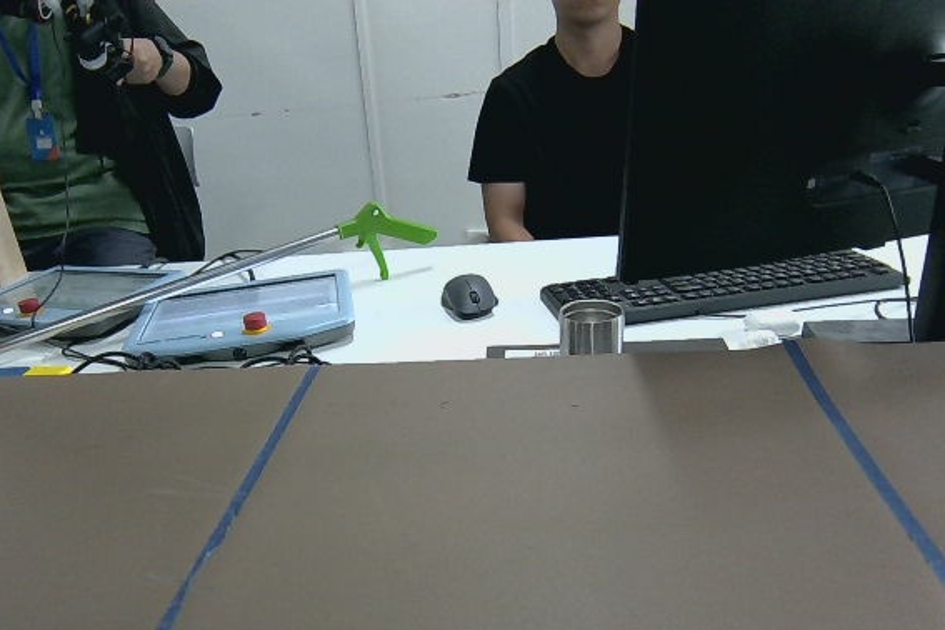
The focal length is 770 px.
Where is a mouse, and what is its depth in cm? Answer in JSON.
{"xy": [469, 295], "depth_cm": 103.1}
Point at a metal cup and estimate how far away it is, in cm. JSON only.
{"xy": [590, 324], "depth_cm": 67.7}
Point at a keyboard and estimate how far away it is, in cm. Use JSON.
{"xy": [839, 274], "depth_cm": 97.9}
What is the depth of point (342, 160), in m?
2.478
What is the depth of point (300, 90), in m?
2.394
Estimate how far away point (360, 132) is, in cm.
243.3
